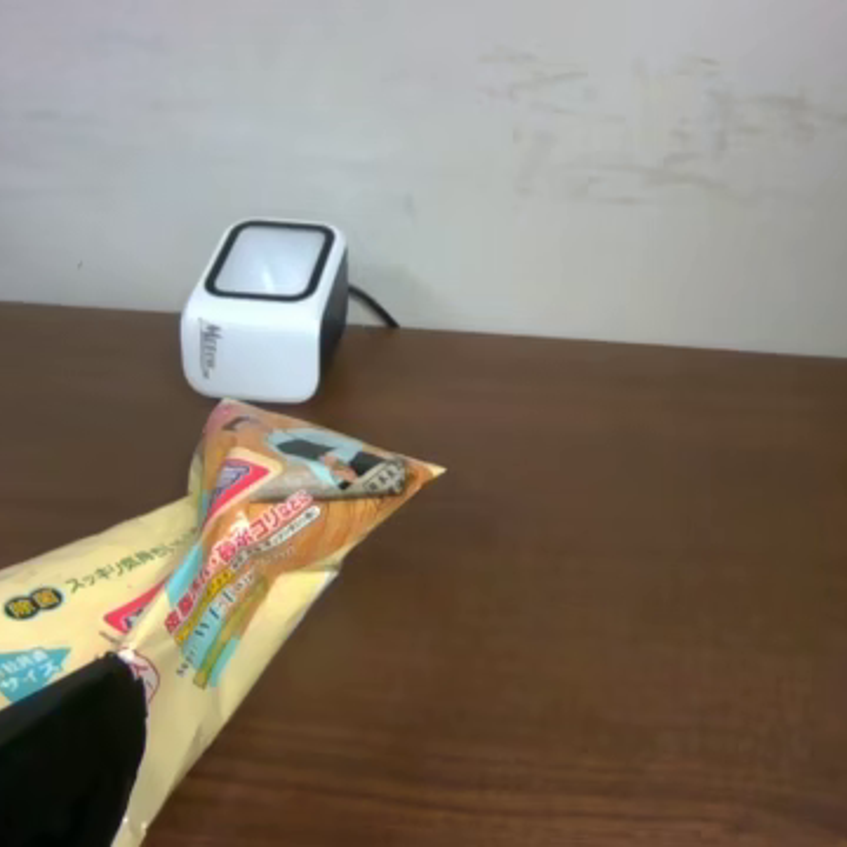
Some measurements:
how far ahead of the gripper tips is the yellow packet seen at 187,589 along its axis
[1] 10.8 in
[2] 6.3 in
[2] 6.3 in
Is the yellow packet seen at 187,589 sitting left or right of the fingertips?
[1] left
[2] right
[1] left
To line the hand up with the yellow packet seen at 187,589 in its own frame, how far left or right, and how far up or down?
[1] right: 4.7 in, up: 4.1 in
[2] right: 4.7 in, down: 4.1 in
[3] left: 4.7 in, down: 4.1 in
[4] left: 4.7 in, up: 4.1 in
[3] left: 4.7 in, down: 4.1 in
